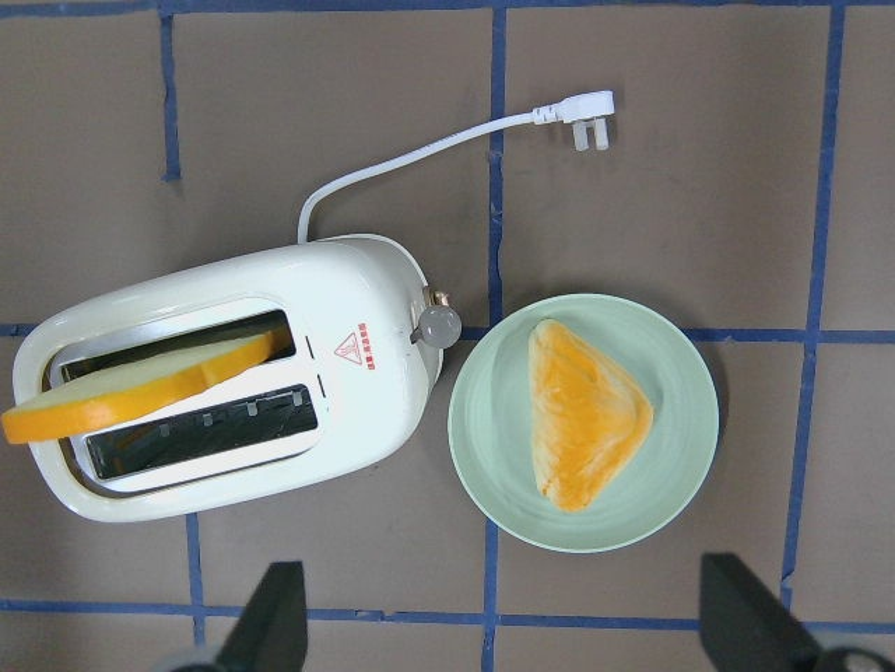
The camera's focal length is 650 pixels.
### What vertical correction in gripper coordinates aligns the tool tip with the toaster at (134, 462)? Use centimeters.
It's 4.1 cm down in the gripper's frame.

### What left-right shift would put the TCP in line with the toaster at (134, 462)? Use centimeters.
Roughly 19.8 cm left.

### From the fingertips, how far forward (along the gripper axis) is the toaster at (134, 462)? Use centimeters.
21.7 cm.

